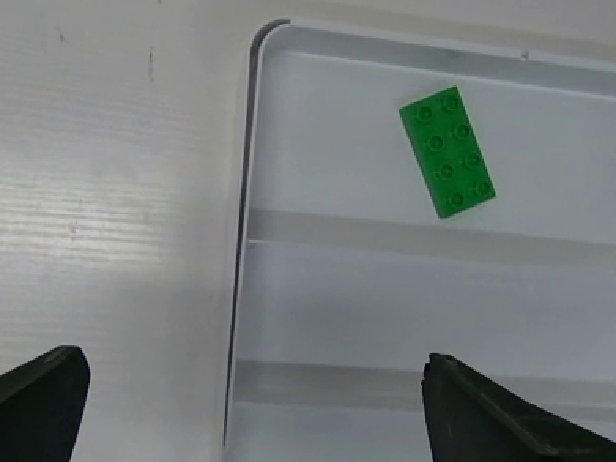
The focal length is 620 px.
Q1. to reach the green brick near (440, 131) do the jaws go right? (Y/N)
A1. Y

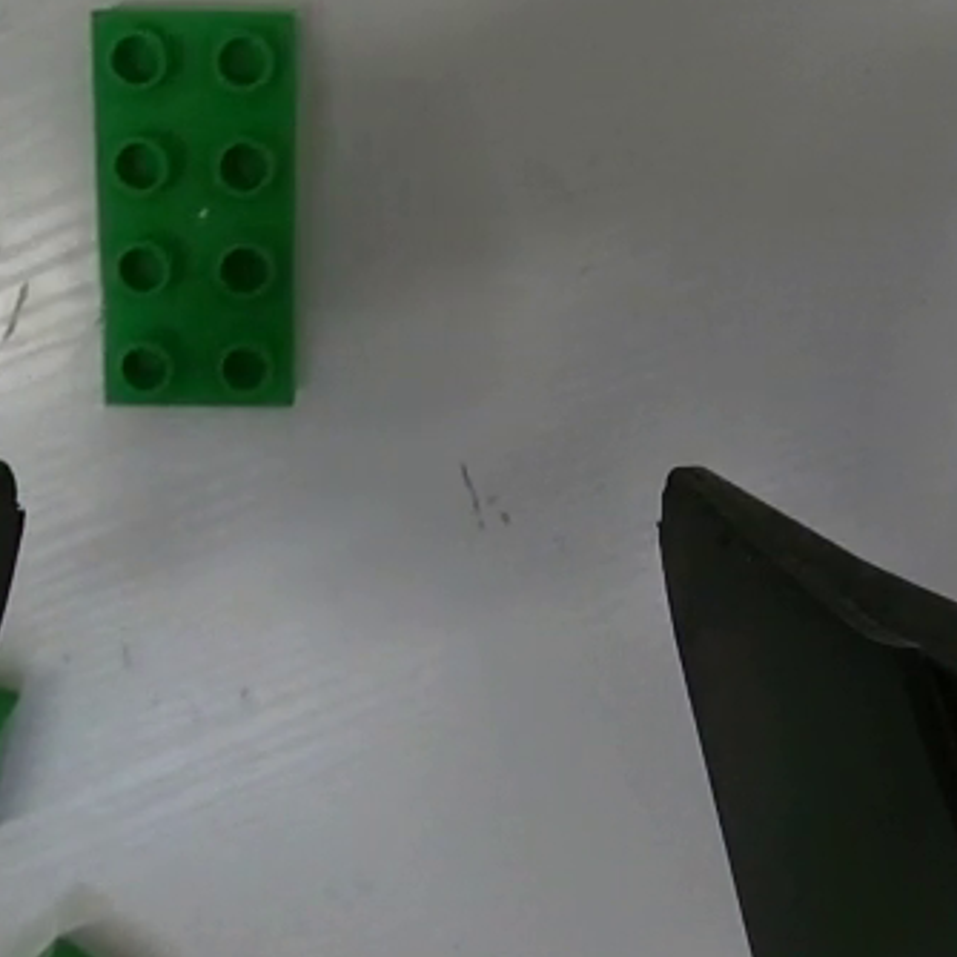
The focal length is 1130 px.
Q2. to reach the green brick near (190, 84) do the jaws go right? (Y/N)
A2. N

